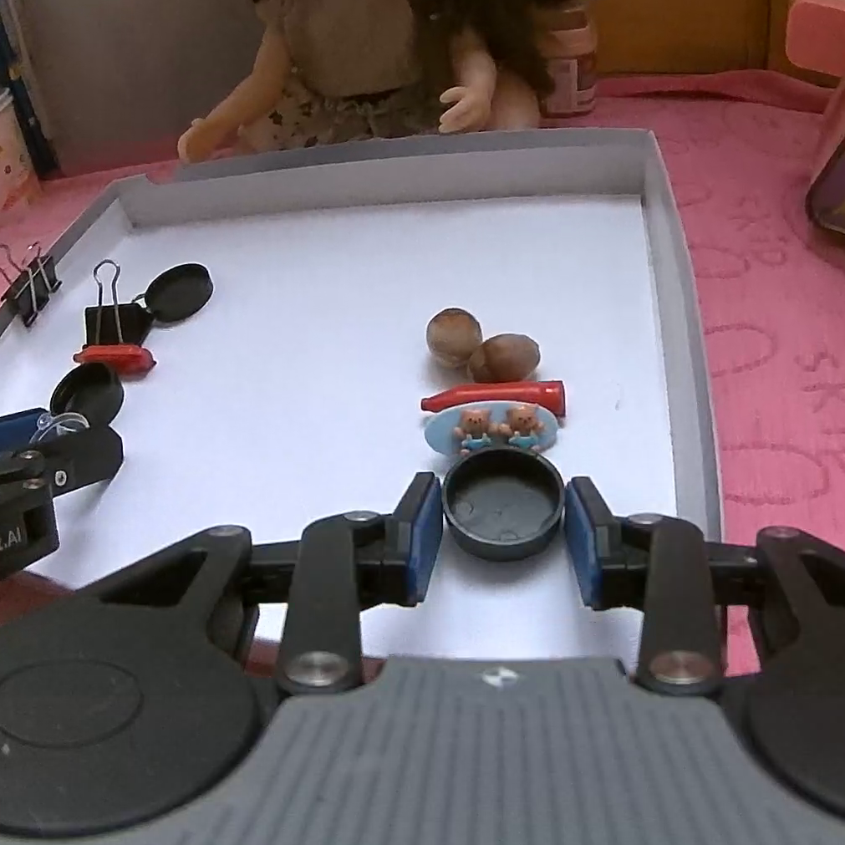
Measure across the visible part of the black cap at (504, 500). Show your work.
True size ~ 3.0 cm
Opposite edges: (500, 447), (510, 561)
Size in the image = sqrt((510 - 500)**2 + (561 - 447)**2) = 114 px
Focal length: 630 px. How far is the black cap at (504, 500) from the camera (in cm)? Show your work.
Depth = focal length * true size / size in the image = 630 * 3.0 / 114 = 16.6 cm
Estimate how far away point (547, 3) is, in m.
0.303
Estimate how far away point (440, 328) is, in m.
0.211
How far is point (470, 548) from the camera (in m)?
0.156
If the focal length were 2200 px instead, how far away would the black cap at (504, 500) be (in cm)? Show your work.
Depth = focal length * true size / size in the image = 2200 * 3.0 / 114 = 57.9 cm
